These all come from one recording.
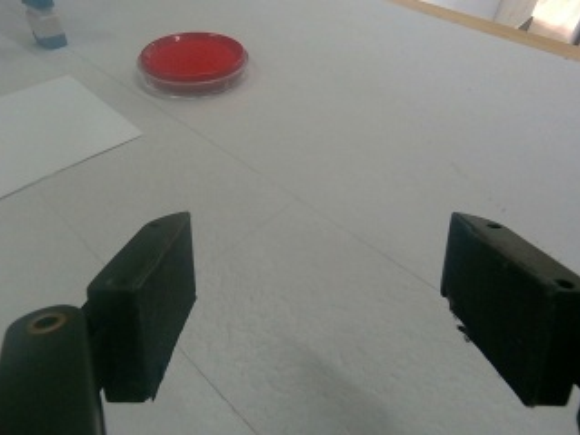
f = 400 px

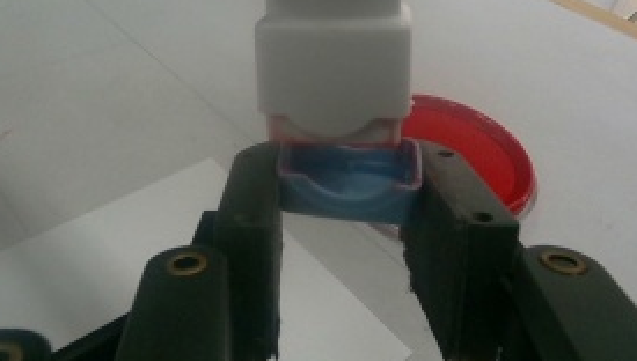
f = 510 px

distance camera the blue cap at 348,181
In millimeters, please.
81 mm

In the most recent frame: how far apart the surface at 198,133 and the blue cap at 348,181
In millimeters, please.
141 mm

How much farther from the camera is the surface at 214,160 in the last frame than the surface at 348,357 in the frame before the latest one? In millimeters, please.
53 mm

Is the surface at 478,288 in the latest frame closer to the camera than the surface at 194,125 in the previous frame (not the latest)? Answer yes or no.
Yes

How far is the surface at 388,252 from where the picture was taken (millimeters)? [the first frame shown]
182 mm

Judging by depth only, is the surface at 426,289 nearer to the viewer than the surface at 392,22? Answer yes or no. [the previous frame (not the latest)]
Yes

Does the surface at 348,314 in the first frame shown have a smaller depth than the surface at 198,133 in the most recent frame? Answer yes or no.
Yes

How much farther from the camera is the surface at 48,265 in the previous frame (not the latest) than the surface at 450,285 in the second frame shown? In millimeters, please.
93 mm

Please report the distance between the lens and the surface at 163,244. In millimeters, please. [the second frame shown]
166 mm

